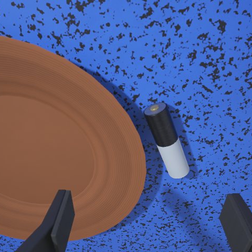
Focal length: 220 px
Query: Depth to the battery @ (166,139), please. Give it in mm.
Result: The camera is 161 millimetres from the battery @ (166,139).
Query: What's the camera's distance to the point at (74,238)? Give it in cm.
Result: It's roughly 23.4 centimetres from the lens.
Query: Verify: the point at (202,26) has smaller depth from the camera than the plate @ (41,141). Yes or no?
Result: Yes.
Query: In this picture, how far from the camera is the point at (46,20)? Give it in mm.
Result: Estimated at 140 millimetres.
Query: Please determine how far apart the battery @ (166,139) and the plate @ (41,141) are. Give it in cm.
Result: My estimate is 10.5 centimetres.
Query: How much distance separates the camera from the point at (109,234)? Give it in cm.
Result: It's about 25.8 centimetres away.
